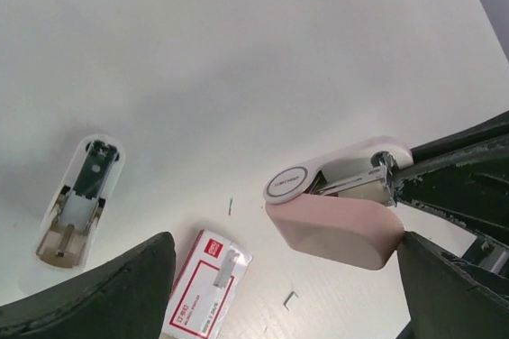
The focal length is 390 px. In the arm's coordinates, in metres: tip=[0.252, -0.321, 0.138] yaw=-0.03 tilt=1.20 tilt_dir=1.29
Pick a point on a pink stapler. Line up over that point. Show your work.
Pink stapler: at (337, 231)
Where the gripper would land: (190, 262)
Error right in the image ≈ 0.014 m
Error up in the image ≈ 0.002 m
Image right, in the arm's axes = (cos(yaw), sin(yaw)) = (cos(-0.03), sin(-0.03)) = (1.000, -0.030)
Image up, in the arm's axes = (-sin(yaw), cos(yaw)) = (0.030, 1.000)
Move = error right × image right + error up × image up = 0.014 × (1.000, -0.030) + 0.002 × (0.030, 1.000) = (0.014, 0.002) m
Target = tip + move = (0.252, -0.321) + (0.014, 0.002) = (0.266, -0.319) m
Distance to move = √(0.014² + 0.002²) = 0.014 m
Already lined up (within 0.02 m)? 0.014 < 0.02, so yes
